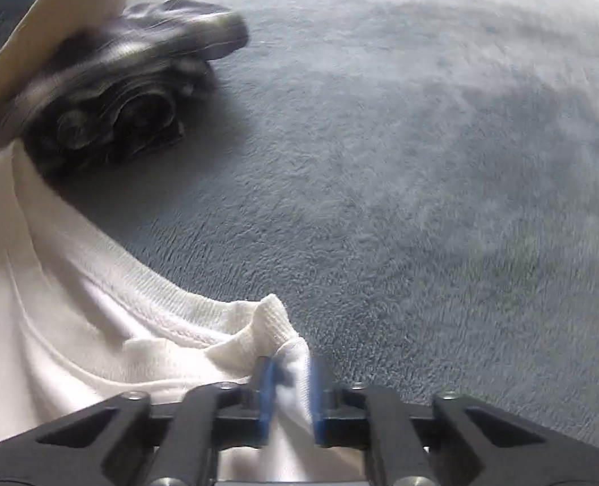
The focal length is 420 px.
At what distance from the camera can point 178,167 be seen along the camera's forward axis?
234mm

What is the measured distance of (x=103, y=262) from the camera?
0.568ft

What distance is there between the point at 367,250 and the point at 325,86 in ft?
0.45

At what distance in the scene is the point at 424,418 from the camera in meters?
0.08

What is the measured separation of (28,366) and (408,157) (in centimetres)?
20.8

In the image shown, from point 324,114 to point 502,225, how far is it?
123 millimetres

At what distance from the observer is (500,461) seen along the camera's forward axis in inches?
2.42

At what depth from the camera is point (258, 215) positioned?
8.06 inches

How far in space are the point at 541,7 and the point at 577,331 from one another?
37.9 cm

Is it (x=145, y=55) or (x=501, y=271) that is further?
(x=145, y=55)

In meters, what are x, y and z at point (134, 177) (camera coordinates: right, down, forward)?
(-0.095, -0.039, 0.234)

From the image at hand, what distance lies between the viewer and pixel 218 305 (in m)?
0.16

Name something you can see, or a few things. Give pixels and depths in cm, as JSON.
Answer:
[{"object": "grey-blue fleecy blanket", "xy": [466, 150], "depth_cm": 21.9}]

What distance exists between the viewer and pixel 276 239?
195mm

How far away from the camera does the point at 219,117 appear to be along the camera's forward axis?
25.9 cm

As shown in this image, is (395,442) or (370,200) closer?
(395,442)

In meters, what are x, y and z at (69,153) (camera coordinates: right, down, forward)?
(-0.137, -0.056, 0.227)
